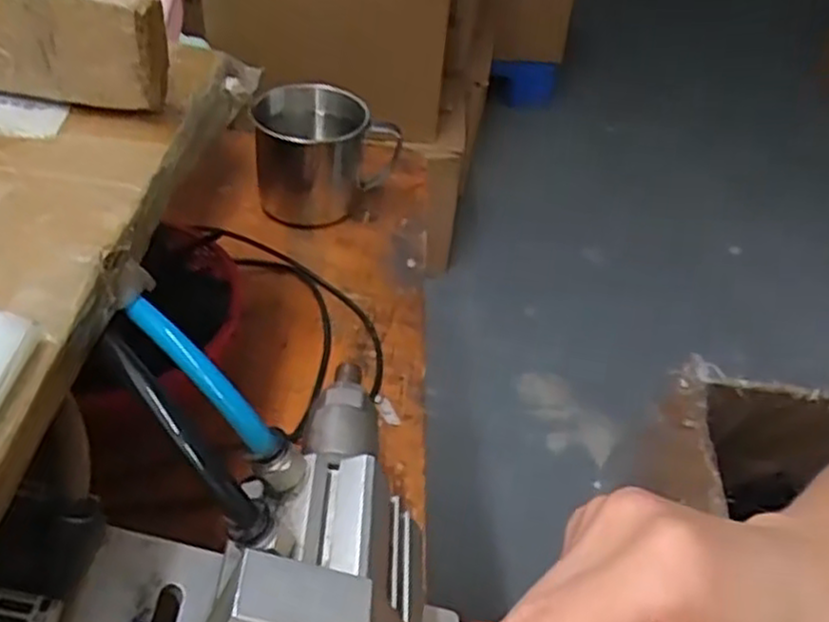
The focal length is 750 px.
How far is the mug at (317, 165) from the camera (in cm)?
49.6
